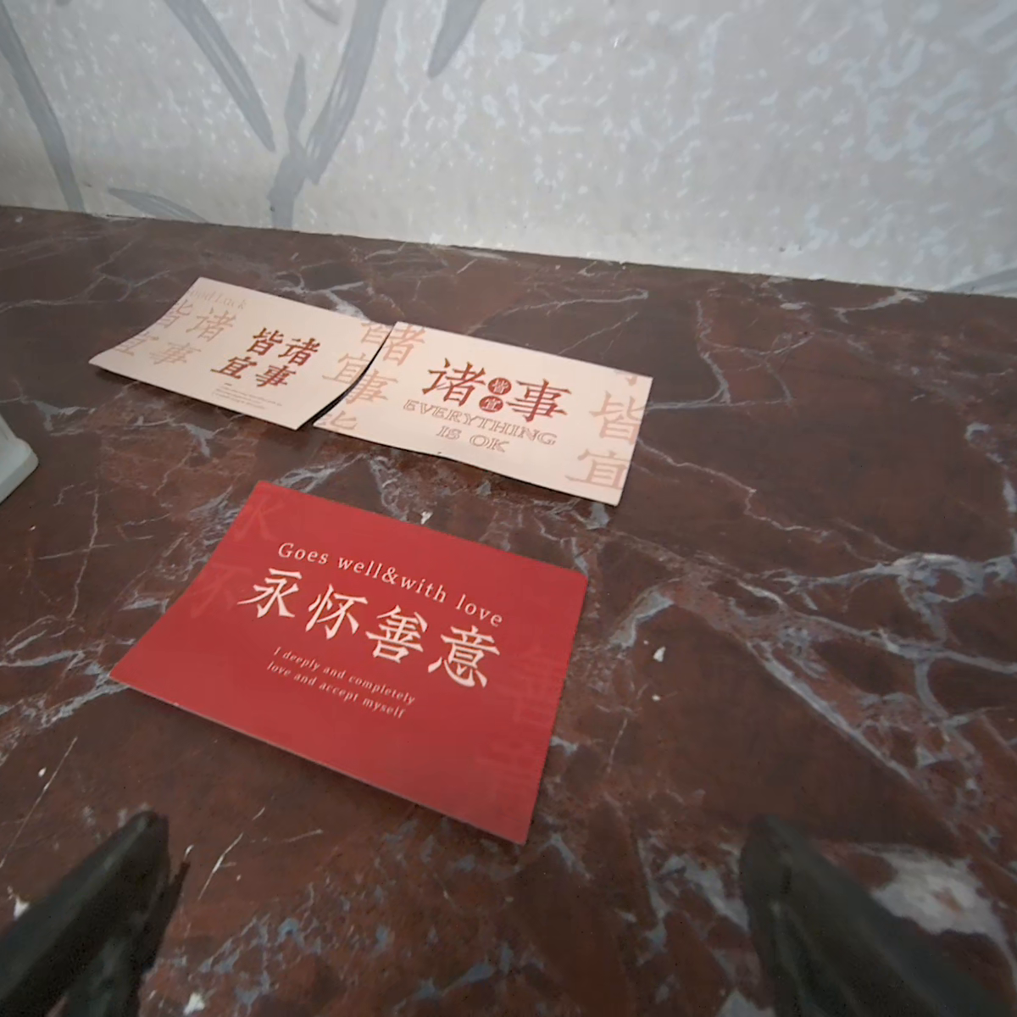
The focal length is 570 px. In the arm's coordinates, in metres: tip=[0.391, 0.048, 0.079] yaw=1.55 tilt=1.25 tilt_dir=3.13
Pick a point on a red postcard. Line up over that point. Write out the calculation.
Red postcard: pixel (358, 652)
Going straight down, the gripper lands at: (460, 939)
Gap right in the picture ≈ -0.036 m
Gap up in the picture ≈ 0.077 m
Picture right, in the arm's axes = (cos(yaw), sin(yaw)) = (cos(1.55), sin(1.55)) = (0.021, 1.000)
Picture up, in the arm's axes = (-sin(yaw), cos(yaw)) = (-1.000, 0.021)
Move = gap right × picture right + gap up × picture up = -0.036 × (0.021, 1.000) + 0.077 × (-1.000, 0.021) = (-0.078, -0.034) m
Goal = tip + move = (0.391, 0.048) + (-0.078, -0.034) = (0.313, 0.014) m
Distance to move = √((-0.078)² + (-0.034)²) = 0.085 m
Lined up to begin with (within 0.02 m)? 0.085 ≥ 0.02, so no
